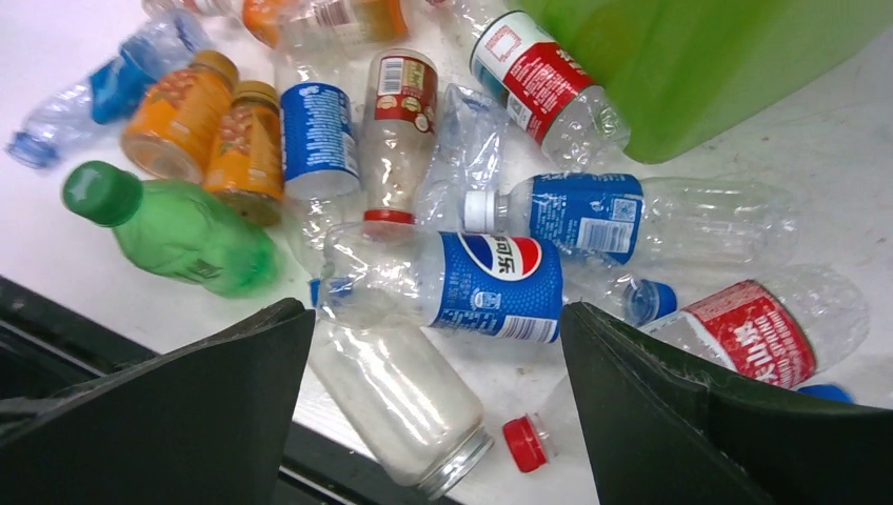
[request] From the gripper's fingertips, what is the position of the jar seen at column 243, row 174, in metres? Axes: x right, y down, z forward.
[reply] (-0.143, -0.075, 0.183)
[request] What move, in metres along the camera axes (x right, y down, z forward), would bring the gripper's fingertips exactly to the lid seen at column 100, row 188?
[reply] (-0.167, -0.049, 0.074)
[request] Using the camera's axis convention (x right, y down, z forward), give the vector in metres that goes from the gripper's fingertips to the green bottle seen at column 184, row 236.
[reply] (-0.149, -0.027, 0.118)
